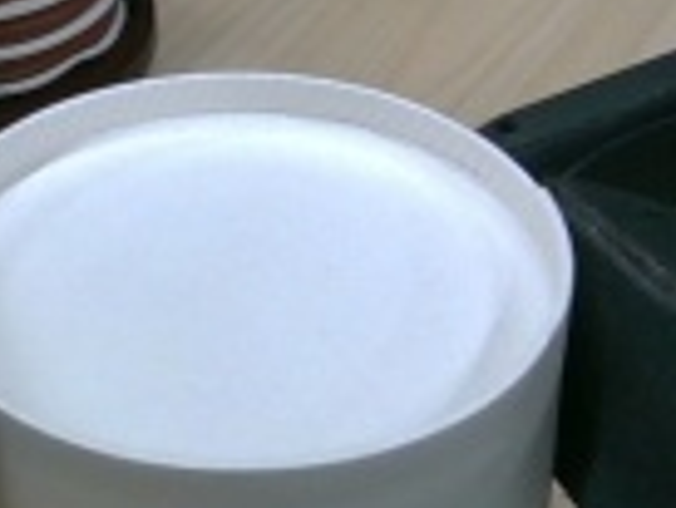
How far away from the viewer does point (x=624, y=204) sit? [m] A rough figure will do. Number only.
0.10
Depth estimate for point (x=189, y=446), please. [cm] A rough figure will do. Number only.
7
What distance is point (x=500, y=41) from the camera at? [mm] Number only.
344
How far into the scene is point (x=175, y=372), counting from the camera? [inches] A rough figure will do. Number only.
3
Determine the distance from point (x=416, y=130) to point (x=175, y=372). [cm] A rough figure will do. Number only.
4
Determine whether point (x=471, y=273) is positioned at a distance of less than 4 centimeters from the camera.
nope
